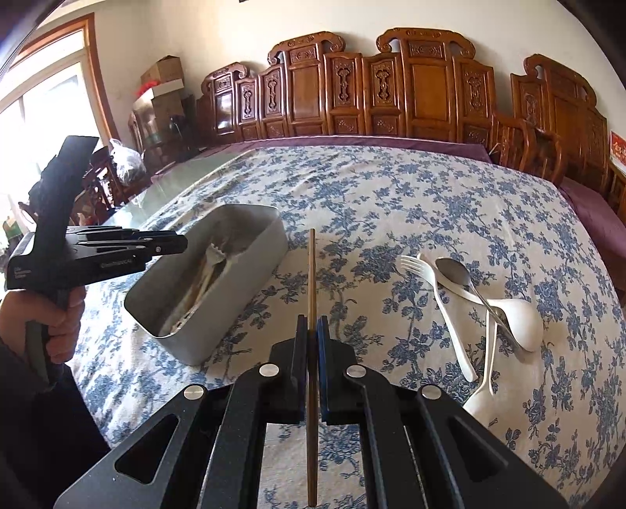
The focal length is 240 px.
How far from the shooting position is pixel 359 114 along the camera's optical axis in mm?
1096

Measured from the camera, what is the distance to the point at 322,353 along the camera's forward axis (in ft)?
0.301

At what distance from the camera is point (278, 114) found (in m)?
1.308

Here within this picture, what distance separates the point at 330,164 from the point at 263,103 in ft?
3.923

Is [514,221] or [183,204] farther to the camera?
[183,204]

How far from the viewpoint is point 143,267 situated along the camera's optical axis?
146 millimetres

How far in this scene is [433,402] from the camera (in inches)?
2.37

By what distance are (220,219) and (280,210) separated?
10.7 cm

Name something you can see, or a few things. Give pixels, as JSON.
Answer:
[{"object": "chopstick", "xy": [312, 266]}]

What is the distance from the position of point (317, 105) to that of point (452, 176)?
1085 millimetres

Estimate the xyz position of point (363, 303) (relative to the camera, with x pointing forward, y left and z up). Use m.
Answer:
(0.233, -0.051, -0.039)

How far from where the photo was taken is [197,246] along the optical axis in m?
0.313

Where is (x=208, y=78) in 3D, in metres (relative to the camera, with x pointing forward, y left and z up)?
(1.355, 0.817, 1.471)

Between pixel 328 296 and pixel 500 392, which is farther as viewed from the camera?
pixel 328 296

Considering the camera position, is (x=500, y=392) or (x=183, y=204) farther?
(x=183, y=204)

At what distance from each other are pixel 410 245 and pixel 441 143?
3.119 feet

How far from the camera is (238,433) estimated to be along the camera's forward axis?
0.049 m

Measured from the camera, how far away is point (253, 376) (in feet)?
0.242
